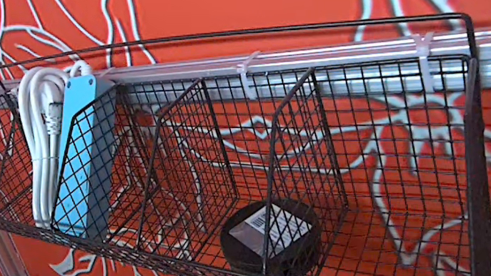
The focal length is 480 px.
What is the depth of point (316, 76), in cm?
39.0
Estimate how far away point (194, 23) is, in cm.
47.5
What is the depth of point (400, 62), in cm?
34.0
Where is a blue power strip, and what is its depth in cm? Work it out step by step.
Pixel: (88, 146)
Opposite edges: (59, 155), (112, 159)
Apparent size = sqrt((112 - 59)^2 + (159 - 155)^2) = 53 px
True size ≈ 5.4 cm
Depth = focal length * true size / apparent size = 480 * 5.4 / 53 = 48.9 cm
